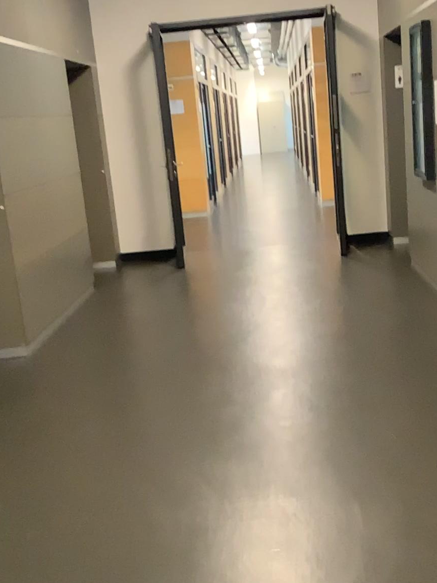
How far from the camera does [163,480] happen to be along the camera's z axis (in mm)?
3372

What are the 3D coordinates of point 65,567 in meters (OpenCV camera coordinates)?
(-0.53, 0.95, 2.77)

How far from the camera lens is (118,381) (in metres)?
4.74

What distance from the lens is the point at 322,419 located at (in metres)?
3.85

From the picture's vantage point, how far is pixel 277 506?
3.05 m

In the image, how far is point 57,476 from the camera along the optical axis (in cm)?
352

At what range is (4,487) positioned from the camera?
3.45 m

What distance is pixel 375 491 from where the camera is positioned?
3083mm

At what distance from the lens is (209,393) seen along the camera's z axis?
14.3 ft

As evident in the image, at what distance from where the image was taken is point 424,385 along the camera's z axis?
13.7 ft
